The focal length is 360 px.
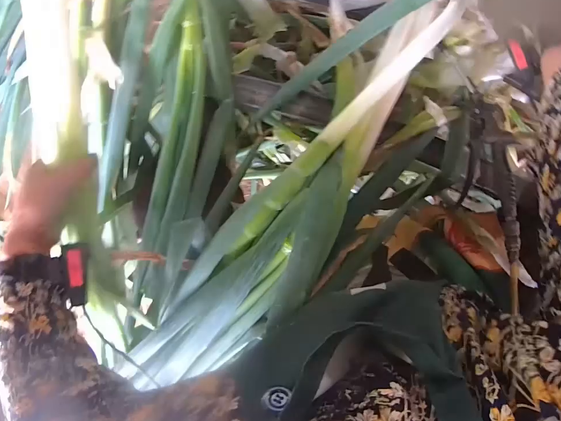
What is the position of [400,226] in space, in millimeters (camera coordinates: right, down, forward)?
(195, 23, 554)

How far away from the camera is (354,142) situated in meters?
0.404

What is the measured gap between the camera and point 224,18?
18.05 inches

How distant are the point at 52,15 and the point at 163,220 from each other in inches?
11.51

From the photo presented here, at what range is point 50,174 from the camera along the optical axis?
31.1 centimetres

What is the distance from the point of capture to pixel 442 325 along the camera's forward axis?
0.268 m

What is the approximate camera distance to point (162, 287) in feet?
1.341

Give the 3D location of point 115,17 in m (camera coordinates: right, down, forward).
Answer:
(-0.218, -0.280, 0.408)

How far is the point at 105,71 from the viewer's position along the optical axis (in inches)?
15.84

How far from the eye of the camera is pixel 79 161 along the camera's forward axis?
0.336m

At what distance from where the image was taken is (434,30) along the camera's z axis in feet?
1.203

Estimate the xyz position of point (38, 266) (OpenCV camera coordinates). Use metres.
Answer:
(-0.249, 0.056, 0.303)

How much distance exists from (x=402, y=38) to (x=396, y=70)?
0.257 ft

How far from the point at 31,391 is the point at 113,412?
85 mm

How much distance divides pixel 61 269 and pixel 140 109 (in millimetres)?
275

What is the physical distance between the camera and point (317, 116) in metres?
0.460

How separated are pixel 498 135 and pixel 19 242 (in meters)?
0.563
